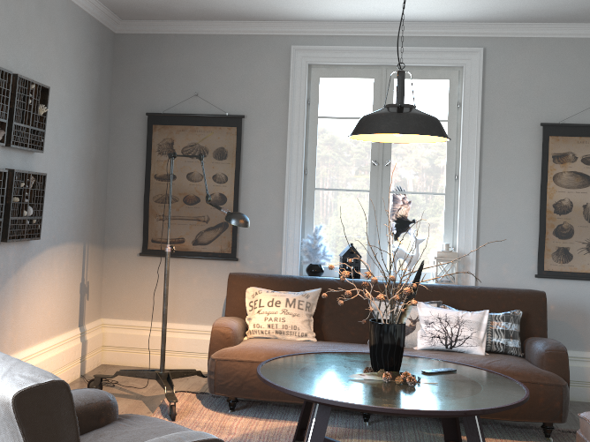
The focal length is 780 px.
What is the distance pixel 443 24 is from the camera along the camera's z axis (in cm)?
590

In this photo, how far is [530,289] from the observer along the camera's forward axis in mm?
5415

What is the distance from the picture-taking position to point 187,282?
20.2 ft

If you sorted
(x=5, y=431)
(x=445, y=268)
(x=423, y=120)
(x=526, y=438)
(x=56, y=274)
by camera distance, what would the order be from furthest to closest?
(x=445, y=268)
(x=56, y=274)
(x=526, y=438)
(x=423, y=120)
(x=5, y=431)

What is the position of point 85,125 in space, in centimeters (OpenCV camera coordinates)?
(-153, -70, 560)

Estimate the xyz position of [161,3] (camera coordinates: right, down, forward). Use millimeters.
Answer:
(-962, -1572, 5529)

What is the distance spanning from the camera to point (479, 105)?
19.4 feet

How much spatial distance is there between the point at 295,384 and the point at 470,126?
9.90 ft

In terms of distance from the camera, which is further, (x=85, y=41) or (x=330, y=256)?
(x=330, y=256)

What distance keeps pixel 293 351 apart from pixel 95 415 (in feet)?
6.68

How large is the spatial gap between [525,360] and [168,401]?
2227 millimetres

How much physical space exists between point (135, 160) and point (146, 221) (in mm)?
497

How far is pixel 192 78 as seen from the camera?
6.12 m

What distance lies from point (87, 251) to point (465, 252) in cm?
282

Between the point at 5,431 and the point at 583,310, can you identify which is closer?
the point at 5,431

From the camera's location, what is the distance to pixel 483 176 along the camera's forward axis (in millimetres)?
5958

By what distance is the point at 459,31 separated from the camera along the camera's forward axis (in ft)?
19.5

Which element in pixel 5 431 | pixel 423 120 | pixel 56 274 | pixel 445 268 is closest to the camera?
pixel 5 431

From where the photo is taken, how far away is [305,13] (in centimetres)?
573

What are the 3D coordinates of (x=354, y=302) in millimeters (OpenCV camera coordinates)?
(402, 551, 5414)

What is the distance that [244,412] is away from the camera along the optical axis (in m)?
4.91

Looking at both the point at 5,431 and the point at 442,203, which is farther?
the point at 442,203

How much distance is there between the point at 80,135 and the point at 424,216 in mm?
2635
